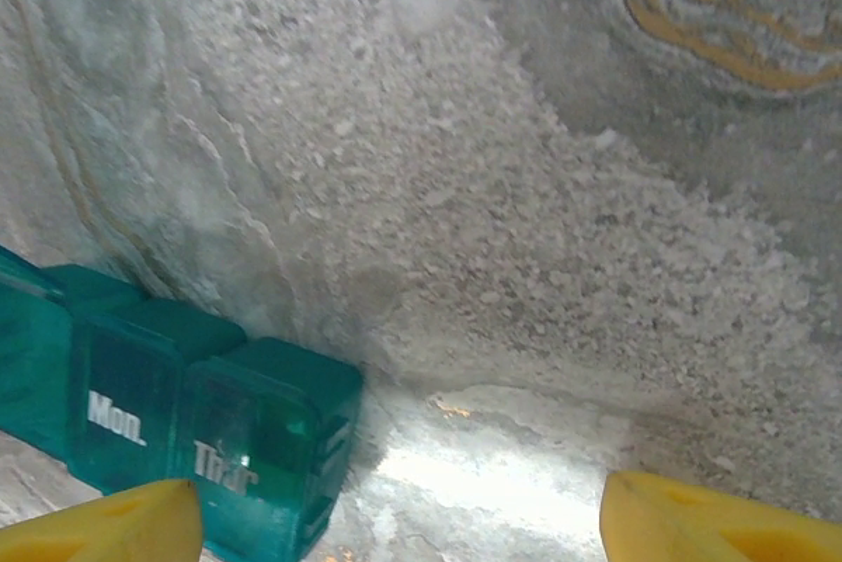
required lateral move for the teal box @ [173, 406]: Left
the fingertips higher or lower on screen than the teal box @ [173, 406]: Lower
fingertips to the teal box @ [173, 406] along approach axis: 14 millimeters
